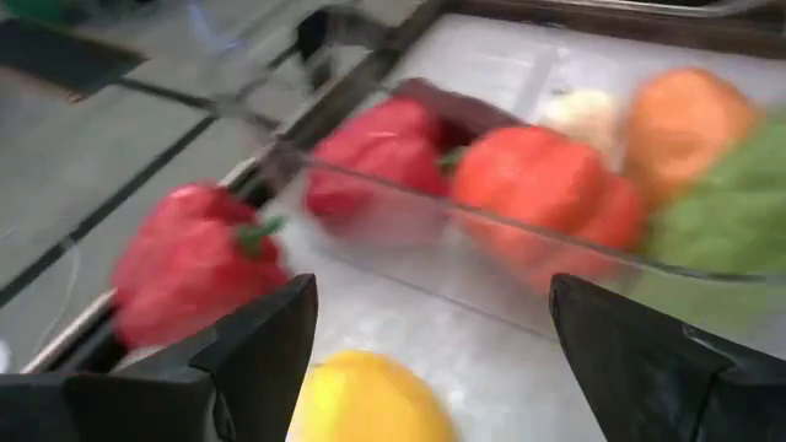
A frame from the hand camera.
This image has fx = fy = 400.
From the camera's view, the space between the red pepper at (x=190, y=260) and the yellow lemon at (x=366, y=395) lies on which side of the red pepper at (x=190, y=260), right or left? right
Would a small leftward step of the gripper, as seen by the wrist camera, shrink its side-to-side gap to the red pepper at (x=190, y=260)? yes
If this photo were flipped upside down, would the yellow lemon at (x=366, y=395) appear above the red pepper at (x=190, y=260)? yes
